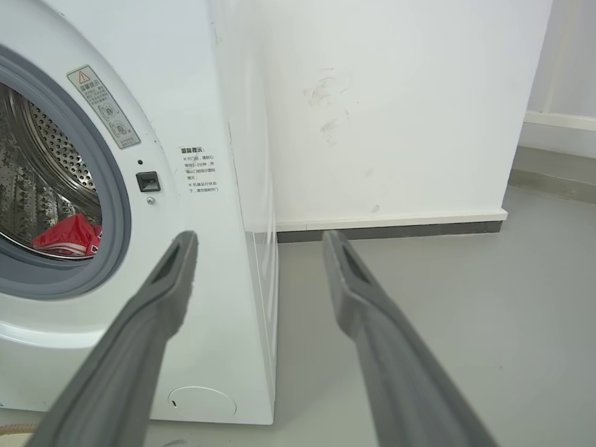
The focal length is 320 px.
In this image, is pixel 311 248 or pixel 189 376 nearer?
pixel 189 376

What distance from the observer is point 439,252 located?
3.241 ft

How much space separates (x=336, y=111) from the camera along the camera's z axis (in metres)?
0.86

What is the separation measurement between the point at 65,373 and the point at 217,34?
1.830ft

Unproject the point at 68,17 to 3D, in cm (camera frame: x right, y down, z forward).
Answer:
(-18.4, -16.7, 22.9)

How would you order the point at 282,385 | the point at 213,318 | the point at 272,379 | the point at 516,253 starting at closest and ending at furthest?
the point at 213,318 → the point at 272,379 → the point at 282,385 → the point at 516,253

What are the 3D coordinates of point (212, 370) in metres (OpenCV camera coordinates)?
(-0.128, 0.222, 0.468)

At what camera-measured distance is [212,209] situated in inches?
12.76

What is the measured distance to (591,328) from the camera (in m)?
0.74

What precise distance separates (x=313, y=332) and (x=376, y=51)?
682 mm

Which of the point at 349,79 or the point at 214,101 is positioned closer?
the point at 214,101

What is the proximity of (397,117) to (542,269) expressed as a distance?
0.55m

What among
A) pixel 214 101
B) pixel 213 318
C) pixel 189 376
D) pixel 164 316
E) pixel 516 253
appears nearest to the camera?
pixel 164 316

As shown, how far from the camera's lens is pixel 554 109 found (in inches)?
52.45

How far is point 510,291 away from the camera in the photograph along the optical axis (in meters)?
0.84

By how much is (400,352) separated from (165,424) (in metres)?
0.66

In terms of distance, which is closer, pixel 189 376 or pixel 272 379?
pixel 189 376

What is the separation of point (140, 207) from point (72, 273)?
18.2cm

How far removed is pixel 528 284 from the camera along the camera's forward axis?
860mm

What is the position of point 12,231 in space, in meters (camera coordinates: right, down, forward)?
(-0.492, 0.014, 0.484)

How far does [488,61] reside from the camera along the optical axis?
0.81 metres

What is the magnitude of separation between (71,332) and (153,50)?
432 mm

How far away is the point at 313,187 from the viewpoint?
970 millimetres
